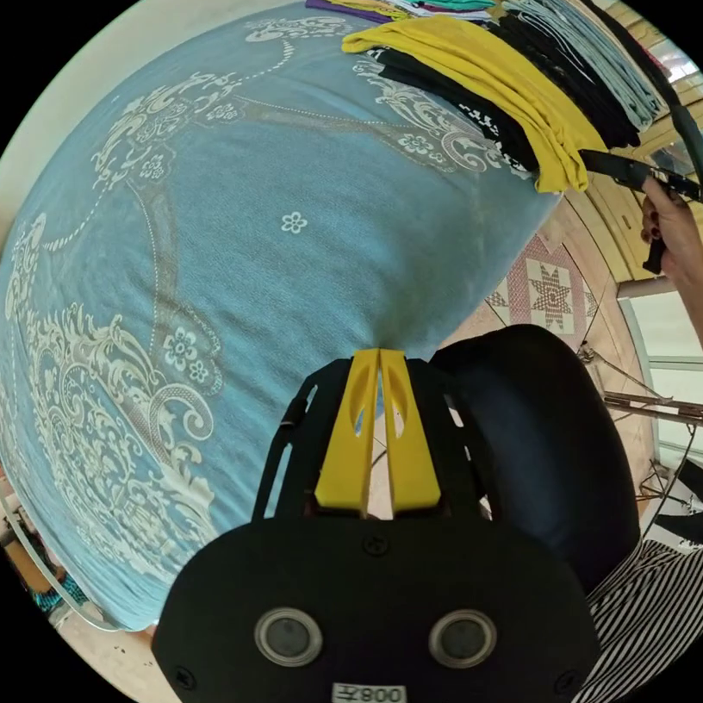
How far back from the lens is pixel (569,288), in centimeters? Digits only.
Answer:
95.6
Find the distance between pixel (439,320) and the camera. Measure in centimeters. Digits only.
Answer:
24.1
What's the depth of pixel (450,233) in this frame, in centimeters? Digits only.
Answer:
23.4
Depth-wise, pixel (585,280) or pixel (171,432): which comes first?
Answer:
pixel (171,432)
